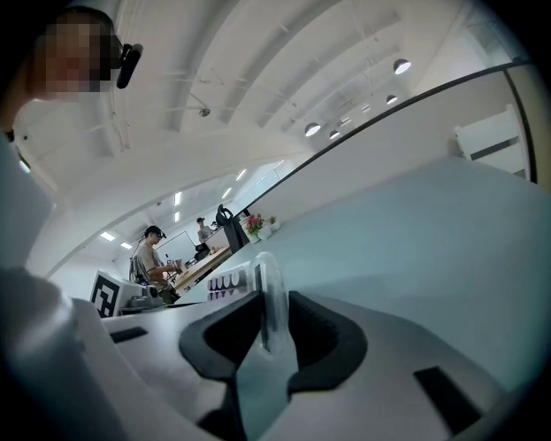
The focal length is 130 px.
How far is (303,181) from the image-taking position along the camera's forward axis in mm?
695

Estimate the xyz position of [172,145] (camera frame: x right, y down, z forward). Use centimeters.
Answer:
(-211.5, -153.7, 212.6)

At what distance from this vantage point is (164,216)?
4560 mm

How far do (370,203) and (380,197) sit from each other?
4.1cm

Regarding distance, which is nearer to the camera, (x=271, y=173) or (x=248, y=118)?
(x=248, y=118)

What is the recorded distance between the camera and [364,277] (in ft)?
0.588

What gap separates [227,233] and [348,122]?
6163mm

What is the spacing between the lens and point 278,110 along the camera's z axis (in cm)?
348.9

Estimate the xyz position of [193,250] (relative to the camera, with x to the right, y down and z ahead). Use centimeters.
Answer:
(-239.8, 85.6, 348.3)

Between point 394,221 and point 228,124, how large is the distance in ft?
13.900

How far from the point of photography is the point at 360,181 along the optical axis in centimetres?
52.3

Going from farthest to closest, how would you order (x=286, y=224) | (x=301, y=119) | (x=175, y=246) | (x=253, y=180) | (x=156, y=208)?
(x=253, y=180), (x=301, y=119), (x=156, y=208), (x=175, y=246), (x=286, y=224)

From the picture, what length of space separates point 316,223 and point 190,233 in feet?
21.217

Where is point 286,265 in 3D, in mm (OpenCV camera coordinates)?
(33, 128, 368)

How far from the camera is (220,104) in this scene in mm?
2446

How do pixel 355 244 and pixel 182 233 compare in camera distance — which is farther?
pixel 182 233

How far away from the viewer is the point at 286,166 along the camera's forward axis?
5.219 m

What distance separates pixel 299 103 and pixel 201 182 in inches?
157.55

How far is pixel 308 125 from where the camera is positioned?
3178 mm

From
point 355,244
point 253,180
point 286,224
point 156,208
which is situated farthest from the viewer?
point 253,180

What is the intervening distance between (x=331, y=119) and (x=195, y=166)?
5635 millimetres

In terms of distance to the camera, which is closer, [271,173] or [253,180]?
[271,173]

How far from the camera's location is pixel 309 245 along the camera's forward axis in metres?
0.394
